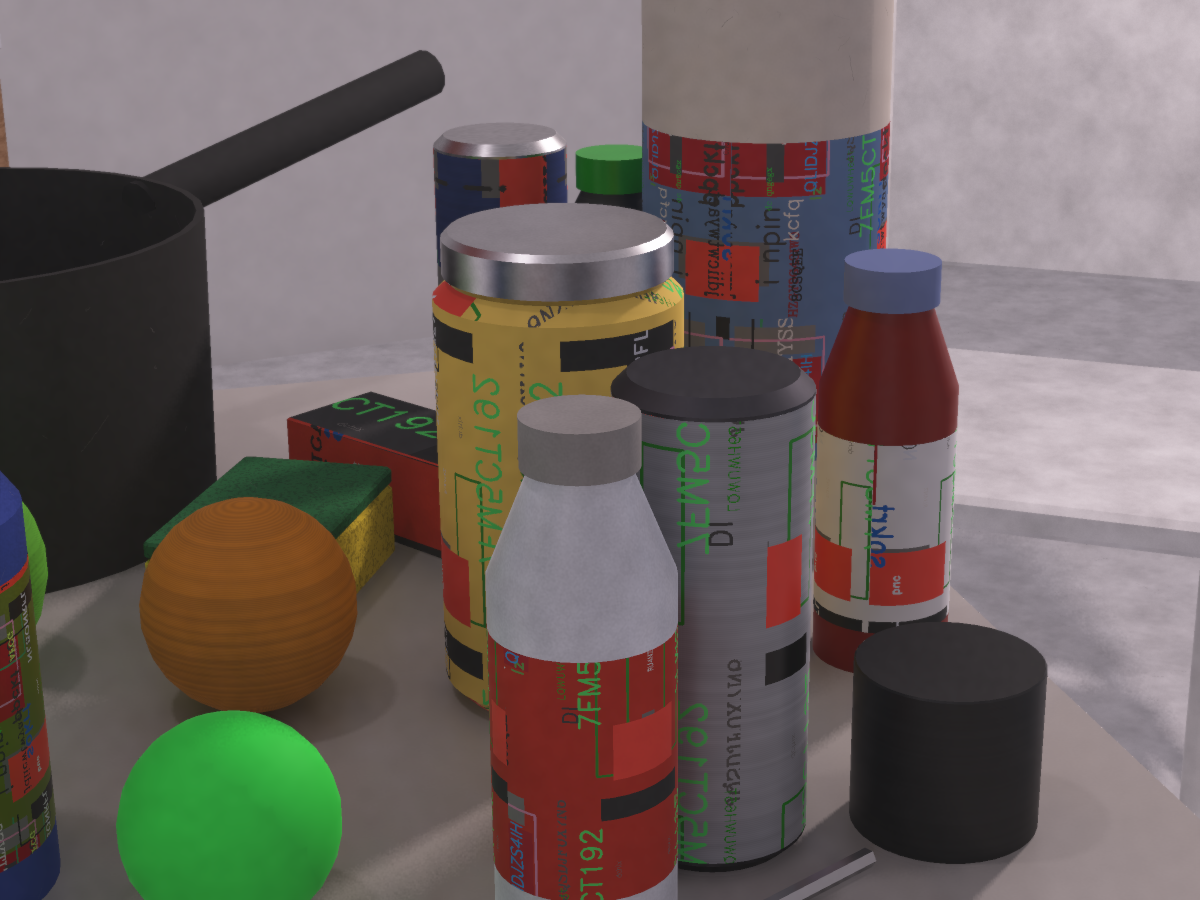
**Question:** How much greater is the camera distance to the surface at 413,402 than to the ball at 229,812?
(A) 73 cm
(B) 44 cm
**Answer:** (B) 44 cm

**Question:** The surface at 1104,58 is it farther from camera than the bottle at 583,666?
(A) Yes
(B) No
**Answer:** (A) Yes

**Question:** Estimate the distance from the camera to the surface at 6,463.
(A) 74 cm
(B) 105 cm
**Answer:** (A) 74 cm

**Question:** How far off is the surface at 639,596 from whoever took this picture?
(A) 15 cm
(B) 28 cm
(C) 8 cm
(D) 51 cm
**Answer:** (D) 51 cm

